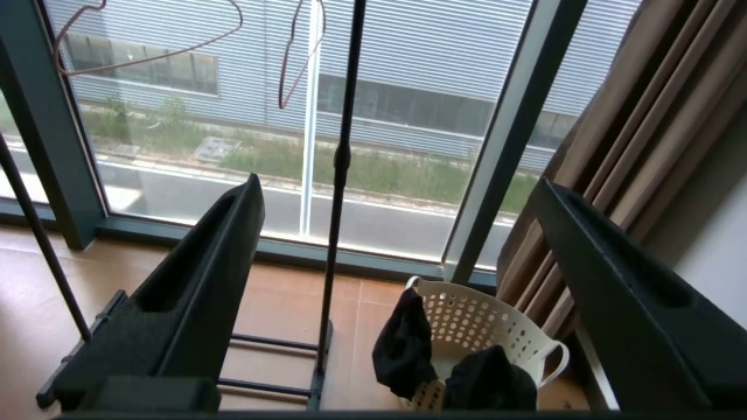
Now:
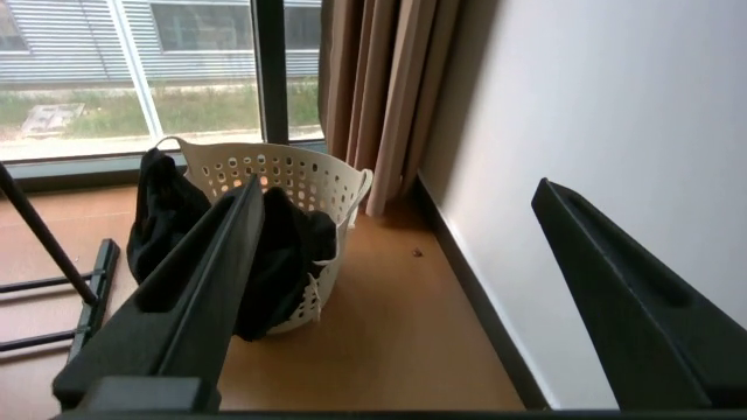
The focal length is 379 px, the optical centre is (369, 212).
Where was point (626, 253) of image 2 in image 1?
on the gripper
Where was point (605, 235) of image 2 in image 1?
on the gripper
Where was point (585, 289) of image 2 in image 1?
on the gripper
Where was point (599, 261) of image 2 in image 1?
on the gripper
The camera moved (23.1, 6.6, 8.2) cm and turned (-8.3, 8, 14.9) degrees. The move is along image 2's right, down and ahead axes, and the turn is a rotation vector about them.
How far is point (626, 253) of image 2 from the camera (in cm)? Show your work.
In image 1: it moves with the camera, so can't triangulate
Estimated depth ≈ 13.8 cm
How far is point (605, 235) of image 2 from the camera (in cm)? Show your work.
In image 1: it moves with the camera, so can't triangulate
Estimated depth ≈ 14.9 cm
